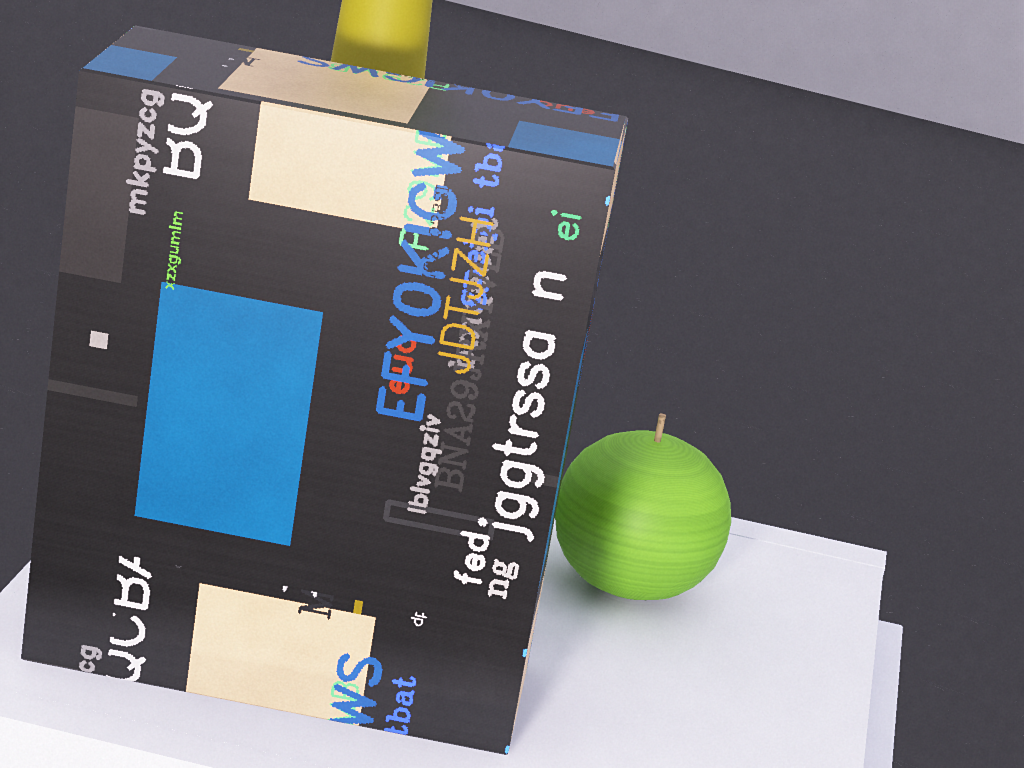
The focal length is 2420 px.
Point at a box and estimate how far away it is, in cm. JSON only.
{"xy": [313, 382], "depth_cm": 72.2}
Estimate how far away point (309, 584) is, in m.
0.74
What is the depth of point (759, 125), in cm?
403.7
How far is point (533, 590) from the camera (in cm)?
73.7
